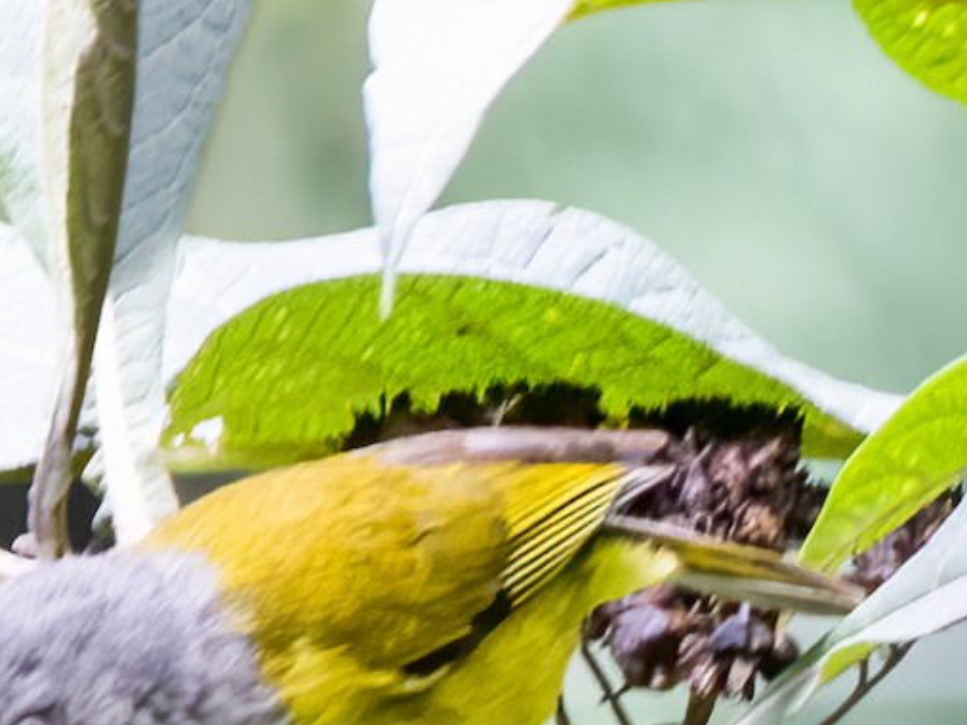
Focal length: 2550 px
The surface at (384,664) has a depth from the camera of 39.7 cm.
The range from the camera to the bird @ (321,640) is 39.7 cm.
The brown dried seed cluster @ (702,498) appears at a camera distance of 38.6 cm.
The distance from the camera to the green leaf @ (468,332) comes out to 38.8 cm.
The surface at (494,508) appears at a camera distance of 40.8 cm.
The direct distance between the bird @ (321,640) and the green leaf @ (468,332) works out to 5.2 cm.
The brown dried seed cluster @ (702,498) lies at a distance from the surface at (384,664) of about 5.5 cm.
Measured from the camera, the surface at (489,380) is 40.1 cm away.
